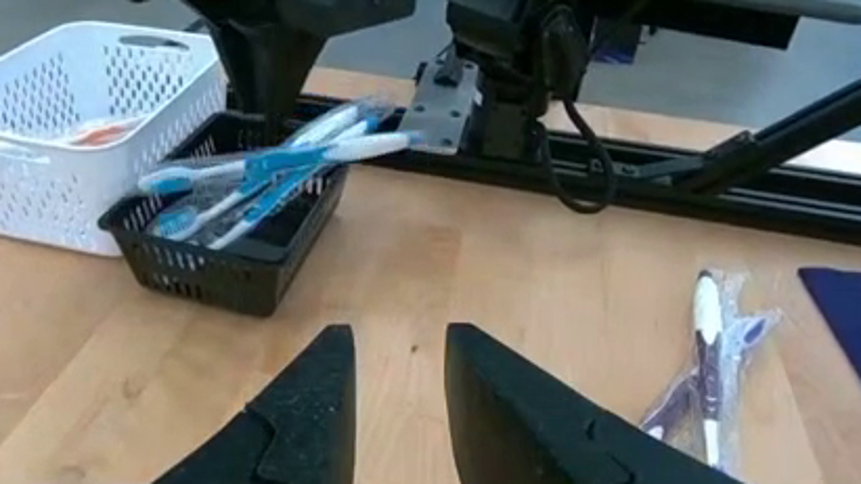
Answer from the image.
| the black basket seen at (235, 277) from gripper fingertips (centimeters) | 27 |
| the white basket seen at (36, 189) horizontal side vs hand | left |
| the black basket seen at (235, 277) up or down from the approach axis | down |
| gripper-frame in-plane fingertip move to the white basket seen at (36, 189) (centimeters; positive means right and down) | -19, 6 |
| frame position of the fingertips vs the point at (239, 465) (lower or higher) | higher |
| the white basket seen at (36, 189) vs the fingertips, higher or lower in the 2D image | higher |
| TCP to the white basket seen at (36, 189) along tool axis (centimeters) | 29 |
